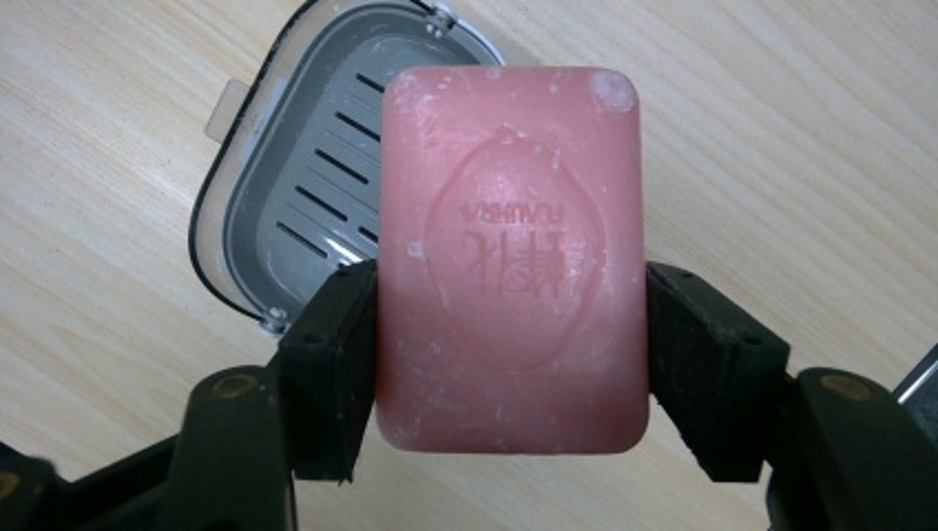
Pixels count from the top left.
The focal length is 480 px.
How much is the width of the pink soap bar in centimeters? Approx. 5.0cm
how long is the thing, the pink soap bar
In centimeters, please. Approx. 7.2cm
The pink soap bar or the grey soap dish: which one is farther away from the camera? The grey soap dish
